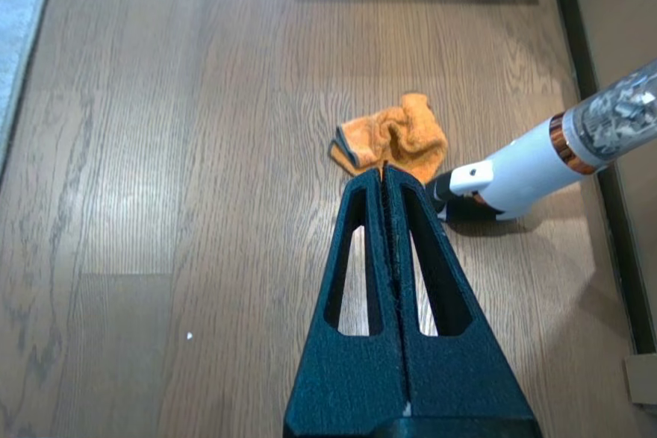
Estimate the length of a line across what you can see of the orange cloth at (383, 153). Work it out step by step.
True span ~ 15.4 cm
Edge pixels: (346, 171), (441, 126)
Span in pixels = sqrt((441 - 346)**2 + (171 - 126)**2) = 105 px
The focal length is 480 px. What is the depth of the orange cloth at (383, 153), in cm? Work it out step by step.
Depth = focal length * true span / span in pixels = 480 * 15.4 / 105 = 70.4 cm
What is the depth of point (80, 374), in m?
0.615
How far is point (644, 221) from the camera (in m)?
0.637
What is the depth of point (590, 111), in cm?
49.1
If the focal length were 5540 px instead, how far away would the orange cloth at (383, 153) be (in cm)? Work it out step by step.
Depth = focal length * true span / span in pixels = 5540 * 15.4 / 105 = 812.5 cm
